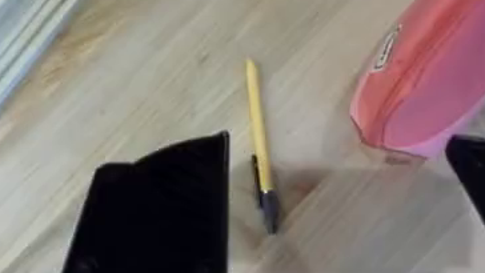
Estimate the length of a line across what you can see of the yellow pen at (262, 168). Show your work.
Physical span ≈ 14.1 cm
Edge pixels: (245, 63), (273, 231)
Span in the image = √((273 − 245)² + (231 − 63)²) = 170 px
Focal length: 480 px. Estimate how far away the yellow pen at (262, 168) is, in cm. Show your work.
Depth = focal length × physical span ÷ span in the image = 480 × 14.1 ÷ 170 = 39.8 cm
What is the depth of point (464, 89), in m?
0.34
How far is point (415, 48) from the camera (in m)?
0.32
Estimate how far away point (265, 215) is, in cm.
38.4
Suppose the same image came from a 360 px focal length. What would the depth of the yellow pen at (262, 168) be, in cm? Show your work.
Depth = focal length × physical span ÷ span in the image = 360 × 14.1 ÷ 170 = 29.9 cm
